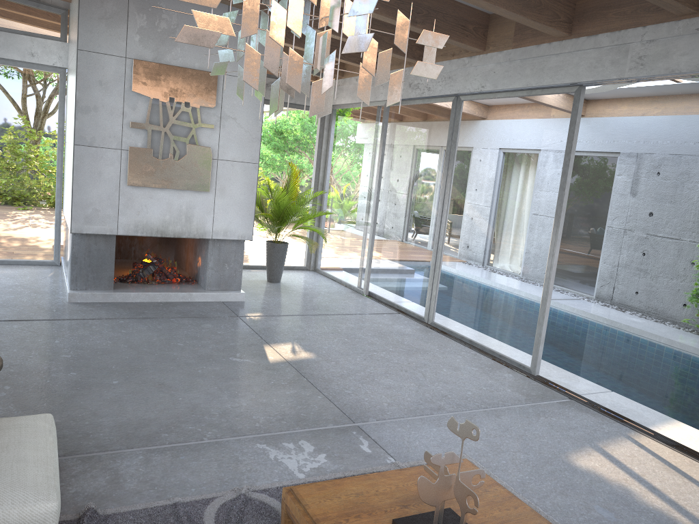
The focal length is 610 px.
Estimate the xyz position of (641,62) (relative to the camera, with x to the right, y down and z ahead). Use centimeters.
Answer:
(228, -156, 473)

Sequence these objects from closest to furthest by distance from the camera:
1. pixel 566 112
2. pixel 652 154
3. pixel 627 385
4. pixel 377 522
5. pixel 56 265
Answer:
pixel 377 522
pixel 566 112
pixel 627 385
pixel 56 265
pixel 652 154

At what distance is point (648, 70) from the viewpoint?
4.67 meters

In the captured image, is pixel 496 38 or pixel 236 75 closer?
pixel 496 38

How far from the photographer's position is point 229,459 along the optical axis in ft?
11.9

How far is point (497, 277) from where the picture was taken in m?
6.35

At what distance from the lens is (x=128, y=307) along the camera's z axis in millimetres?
6710

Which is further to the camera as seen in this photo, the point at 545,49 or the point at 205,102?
the point at 205,102

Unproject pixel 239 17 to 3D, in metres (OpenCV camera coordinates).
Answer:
(-1.26, -2.79, 6.90)

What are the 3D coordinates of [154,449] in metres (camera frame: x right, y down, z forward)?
(-1.17, 1.13, 3.64)

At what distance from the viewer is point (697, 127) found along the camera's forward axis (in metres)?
8.73

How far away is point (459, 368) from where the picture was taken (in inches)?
230

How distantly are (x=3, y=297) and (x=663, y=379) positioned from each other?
713 centimetres

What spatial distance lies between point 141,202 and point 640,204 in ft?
24.4

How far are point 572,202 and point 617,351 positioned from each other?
4.14 metres

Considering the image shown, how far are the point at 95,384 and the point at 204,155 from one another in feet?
10.7

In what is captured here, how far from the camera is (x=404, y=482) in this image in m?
2.88

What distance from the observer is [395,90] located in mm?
1782

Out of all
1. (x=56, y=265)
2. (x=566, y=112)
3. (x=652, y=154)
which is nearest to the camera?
(x=566, y=112)

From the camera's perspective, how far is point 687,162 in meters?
8.85

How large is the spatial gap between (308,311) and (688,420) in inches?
163

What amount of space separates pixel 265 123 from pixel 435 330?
175 inches

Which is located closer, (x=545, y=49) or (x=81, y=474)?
(x=81, y=474)
